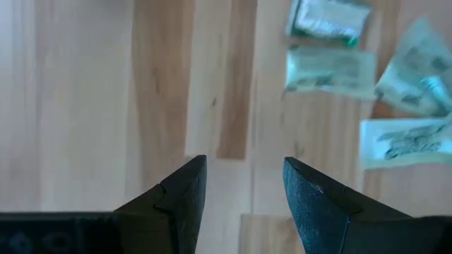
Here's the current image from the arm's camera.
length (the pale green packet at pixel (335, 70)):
63 mm
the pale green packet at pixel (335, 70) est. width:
30 mm
